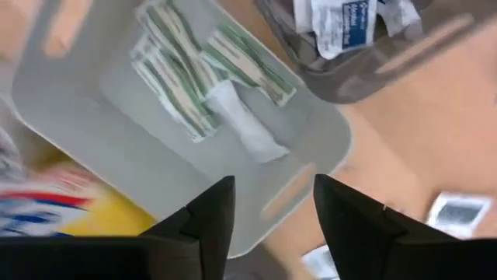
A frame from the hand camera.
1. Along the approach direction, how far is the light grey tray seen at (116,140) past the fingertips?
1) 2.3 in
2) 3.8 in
2
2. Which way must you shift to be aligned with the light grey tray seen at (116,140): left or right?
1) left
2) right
1
